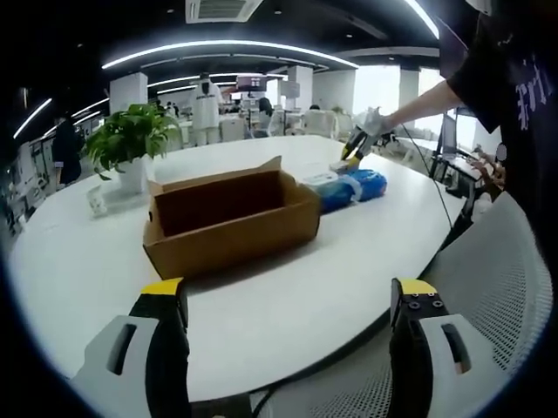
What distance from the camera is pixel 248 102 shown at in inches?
127.19

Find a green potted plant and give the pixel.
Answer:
(129, 147)

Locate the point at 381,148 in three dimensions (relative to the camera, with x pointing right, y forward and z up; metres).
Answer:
(2.510, 4.297, 1.405)

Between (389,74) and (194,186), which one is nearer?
(194,186)

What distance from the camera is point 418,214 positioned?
42.9 cm

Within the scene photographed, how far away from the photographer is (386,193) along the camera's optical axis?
0.532 m

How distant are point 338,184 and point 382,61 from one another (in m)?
5.783

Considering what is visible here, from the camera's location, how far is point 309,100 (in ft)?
20.257

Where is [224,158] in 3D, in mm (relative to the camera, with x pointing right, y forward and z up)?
(-286, 797, 199)

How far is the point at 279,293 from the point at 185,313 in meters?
0.183

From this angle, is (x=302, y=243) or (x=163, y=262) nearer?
(x=163, y=262)

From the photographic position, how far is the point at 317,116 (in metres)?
2.948

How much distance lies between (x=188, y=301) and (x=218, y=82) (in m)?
6.996

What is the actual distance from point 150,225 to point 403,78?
5.870 m

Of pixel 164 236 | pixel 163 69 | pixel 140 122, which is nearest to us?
pixel 164 236

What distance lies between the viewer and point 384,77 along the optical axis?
156.65 inches

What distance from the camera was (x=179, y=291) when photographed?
0.084m

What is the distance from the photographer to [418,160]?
1947mm
